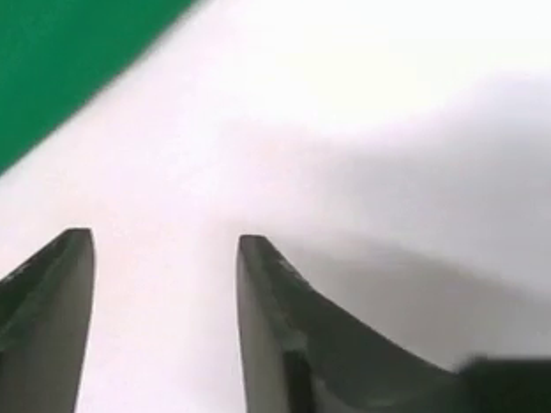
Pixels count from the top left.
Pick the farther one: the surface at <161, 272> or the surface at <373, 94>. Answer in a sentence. From the camera's viewpoint, the farther of the surface at <161, 272> and the surface at <373, 94> is the surface at <161, 272>.
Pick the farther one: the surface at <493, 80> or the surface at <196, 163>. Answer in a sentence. From the camera's viewpoint, the farther of the surface at <493, 80> and the surface at <196, 163> is the surface at <196, 163>.
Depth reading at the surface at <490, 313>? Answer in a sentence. The surface at <490, 313> has a depth from the camera of 0.223 metres.
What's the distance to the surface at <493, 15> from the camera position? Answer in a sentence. In camera coordinates, the surface at <493, 15> has a depth of 0.207 metres.
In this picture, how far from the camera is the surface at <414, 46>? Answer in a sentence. The range from the camera to the surface at <414, 46> is 0.217 metres.
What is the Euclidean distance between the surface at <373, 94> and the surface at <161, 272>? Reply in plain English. Straight-line distance, the surface at <373, 94> to the surface at <161, 272>: 0.107 metres.
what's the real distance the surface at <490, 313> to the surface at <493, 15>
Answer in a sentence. The distance separating the surface at <490, 313> and the surface at <493, 15> is roughly 0.090 metres.
